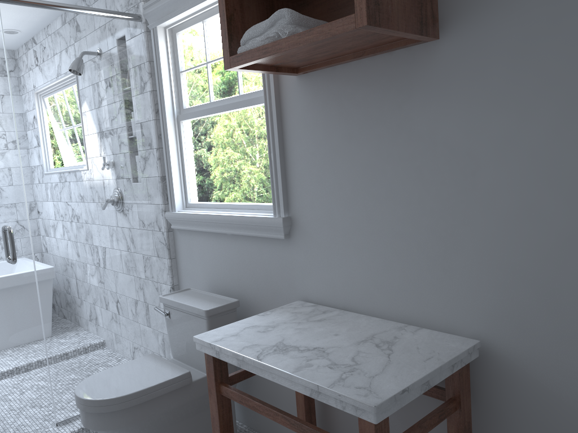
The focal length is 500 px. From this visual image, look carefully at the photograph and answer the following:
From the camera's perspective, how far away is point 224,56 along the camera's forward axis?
178cm

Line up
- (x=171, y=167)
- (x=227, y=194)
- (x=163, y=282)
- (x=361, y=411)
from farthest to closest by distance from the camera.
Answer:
(x=227, y=194) > (x=163, y=282) > (x=171, y=167) > (x=361, y=411)

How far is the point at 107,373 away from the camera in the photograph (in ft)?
7.58

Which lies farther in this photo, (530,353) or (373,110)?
(373,110)

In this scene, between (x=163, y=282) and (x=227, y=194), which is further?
(x=227, y=194)

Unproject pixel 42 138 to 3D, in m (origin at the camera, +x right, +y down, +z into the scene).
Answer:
(-3.17, -1.01, 6.45)

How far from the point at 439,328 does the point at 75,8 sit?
232 cm

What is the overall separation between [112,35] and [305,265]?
550 cm

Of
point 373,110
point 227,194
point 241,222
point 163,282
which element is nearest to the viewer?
point 373,110

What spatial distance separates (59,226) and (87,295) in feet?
3.22

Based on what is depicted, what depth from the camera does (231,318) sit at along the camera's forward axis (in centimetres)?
237

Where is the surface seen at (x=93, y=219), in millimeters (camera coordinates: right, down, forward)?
(-2225, 35, 5711)

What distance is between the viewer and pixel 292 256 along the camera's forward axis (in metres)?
2.19

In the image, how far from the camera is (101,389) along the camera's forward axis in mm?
2143

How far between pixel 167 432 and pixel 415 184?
157 centimetres

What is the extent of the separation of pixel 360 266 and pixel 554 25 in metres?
1.01

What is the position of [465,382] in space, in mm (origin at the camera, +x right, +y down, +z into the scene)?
(552, 520, 1567)

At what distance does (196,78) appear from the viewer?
1455 cm

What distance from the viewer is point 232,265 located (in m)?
2.54

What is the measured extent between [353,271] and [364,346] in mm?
400

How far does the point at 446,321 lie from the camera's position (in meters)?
1.67

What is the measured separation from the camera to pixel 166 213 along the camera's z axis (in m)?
2.87

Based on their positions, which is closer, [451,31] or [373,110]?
[451,31]
